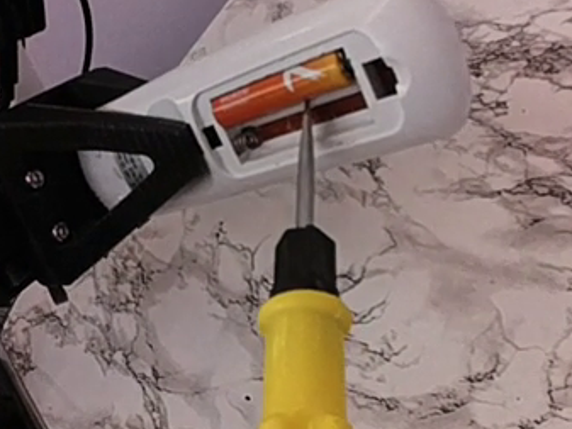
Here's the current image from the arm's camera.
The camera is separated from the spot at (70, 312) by 51.5 centimetres.
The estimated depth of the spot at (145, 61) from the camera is 71.6 centimetres.
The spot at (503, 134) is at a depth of 32.3 centimetres.
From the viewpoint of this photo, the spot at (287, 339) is 10.5 centimetres away.
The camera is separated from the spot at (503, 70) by 34.8 centimetres.
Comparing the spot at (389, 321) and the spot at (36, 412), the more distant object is the spot at (36, 412).
